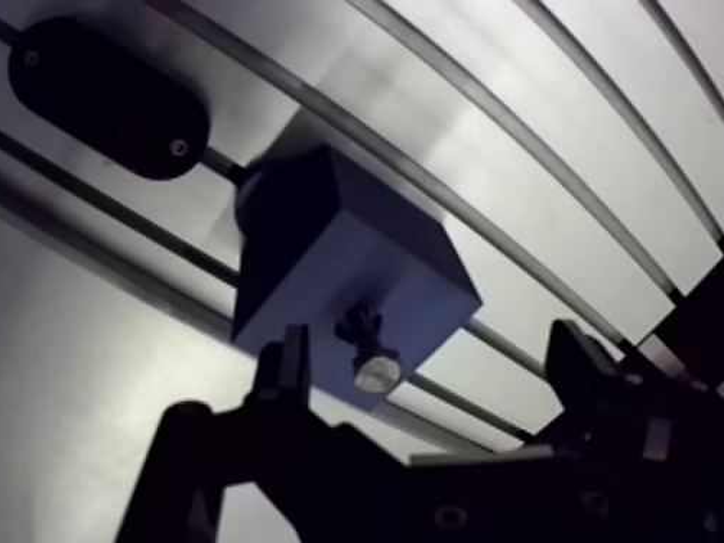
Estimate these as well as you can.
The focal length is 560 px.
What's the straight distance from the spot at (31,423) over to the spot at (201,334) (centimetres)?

15.0

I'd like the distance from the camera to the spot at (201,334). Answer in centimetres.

29.0

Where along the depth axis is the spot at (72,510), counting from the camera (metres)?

0.365

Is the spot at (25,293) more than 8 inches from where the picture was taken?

Yes.

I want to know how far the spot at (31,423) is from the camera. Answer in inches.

12.3

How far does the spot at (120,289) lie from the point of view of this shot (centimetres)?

26.6

